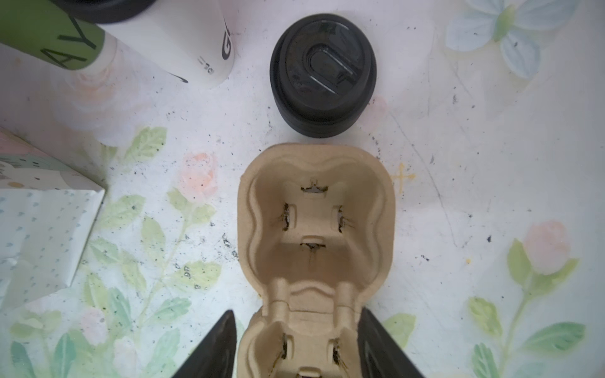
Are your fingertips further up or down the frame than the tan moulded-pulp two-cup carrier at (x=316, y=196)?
down
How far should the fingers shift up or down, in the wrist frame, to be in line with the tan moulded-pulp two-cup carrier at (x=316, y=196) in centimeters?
up 0.9 centimetres
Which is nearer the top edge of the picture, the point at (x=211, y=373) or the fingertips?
the fingertips
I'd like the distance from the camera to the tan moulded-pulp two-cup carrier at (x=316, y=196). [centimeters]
roughly 17.9 centimetres
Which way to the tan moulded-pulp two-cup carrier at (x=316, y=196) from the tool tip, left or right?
right
